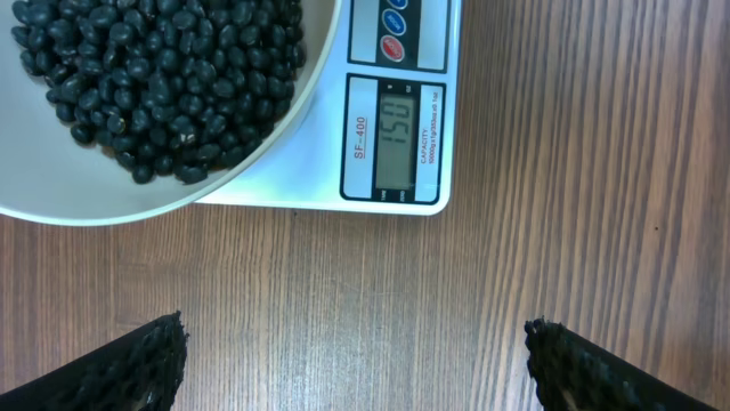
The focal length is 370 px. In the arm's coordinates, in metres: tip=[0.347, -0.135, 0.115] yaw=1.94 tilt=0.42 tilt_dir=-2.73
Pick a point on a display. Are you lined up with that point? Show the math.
Display: at (394, 172)
Where the gripper would land: (367, 256)
Offset right in the picture ≈ 0.014 m
Offset up in the picture ≈ 0.048 m
Picture right, in the arm's axes = (cos(yaw), sin(yaw)) = (cos(1.94), sin(1.94)) = (-0.361, 0.933)
Picture up, in the arm's axes = (-sin(yaw), cos(yaw)) = (-0.933, -0.361)
Move = offset right · picture right + offset up · picture up = 0.014 · (-0.361, 0.933) + 0.048 · (-0.933, -0.361) = (-0.050, -0.004) m
Goal = tip + move = (0.347, -0.135) + (-0.050, -0.004) = (0.297, -0.139) m
Length of the move = √((-0.050)² + (-0.004)²) = 0.050 m
Lined up (within 0.02 m)? 0.050 ≥ 0.02, so no
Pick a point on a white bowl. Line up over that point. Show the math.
White bowl: at (66, 187)
Where the gripper would land: (367, 256)
Offset right in the picture ≈ -0.118 m
Offset up in the picture ≈ 0.038 m
Picture right, in the arm's axes = (cos(yaw), sin(yaw)) = (cos(1.94), sin(1.94)) = (-0.361, 0.933)
Picture up, in the arm's axes = (-sin(yaw), cos(yaw)) = (-0.933, -0.361)
Move = offset right · picture right + offset up · picture up = -0.118 · (-0.361, 0.933) + 0.038 · (-0.933, -0.361) = (0.007, -0.124) m
Goal = tip + move = (0.347, -0.135) + (0.007, -0.124) = (0.354, -0.259) m
Length of the move = √(0.007² + (-0.124)²) = 0.124 m
Lined up already (within 0.02 m)? 0.124 ≥ 0.02, so no
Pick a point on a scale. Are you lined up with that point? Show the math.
Scale: at (363, 161)
Where the gripper would land: (367, 256)
Offset right in the picture ≈ -0.002 m
Offset up in the picture ≈ 0.055 m
Picture right, in the arm's axes = (cos(yaw), sin(yaw)) = (cos(1.94), sin(1.94)) = (-0.361, 0.933)
Picture up, in the arm's axes = (-sin(yaw), cos(yaw)) = (-0.933, -0.361)
Move = offset right · picture right + offset up · picture up = -0.002 · (-0.361, 0.933) + 0.055 · (-0.933, -0.361) = (-0.051, -0.022) m
Goal = tip + move = (0.347, -0.135) + (-0.051, -0.022) = (0.296, -0.157) m
Length of the move = √((-0.051)² + (-0.022)²) = 0.056 m
Lined up (within 0.02 m)? 0.056 ≥ 0.02, so no
